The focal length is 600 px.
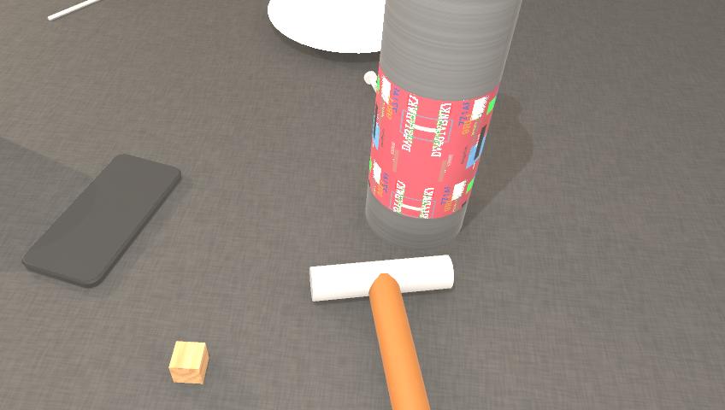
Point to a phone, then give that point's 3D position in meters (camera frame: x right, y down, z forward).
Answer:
(103,221), at (-0.216, 0.014, 0.500)

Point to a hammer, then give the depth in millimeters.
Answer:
(389, 312), 434 millimeters

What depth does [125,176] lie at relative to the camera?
53.9 centimetres

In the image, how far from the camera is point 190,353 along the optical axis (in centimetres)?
40.6

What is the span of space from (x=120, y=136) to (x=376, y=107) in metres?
0.286

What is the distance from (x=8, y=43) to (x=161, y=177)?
1.038 feet

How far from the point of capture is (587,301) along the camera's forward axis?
484 millimetres

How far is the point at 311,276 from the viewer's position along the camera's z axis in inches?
17.78

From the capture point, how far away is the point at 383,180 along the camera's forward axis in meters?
0.473

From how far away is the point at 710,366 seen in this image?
44.8cm

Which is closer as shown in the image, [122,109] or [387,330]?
[387,330]

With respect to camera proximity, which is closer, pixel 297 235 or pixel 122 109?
pixel 297 235

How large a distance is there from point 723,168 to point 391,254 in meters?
0.369

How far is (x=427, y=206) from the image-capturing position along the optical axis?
0.471 metres

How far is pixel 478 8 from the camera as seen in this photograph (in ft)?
1.155

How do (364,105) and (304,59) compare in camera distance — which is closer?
(364,105)

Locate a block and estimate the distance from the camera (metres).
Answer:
(189, 362), 0.401 metres

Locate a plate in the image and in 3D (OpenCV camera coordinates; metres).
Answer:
[331,23], at (-0.040, -0.230, 0.760)

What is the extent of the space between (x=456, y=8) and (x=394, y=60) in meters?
0.060

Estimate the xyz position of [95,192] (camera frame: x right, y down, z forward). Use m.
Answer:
(-0.233, -0.011, 0.522)

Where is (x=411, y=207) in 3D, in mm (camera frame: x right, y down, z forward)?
(39, 2, 473)
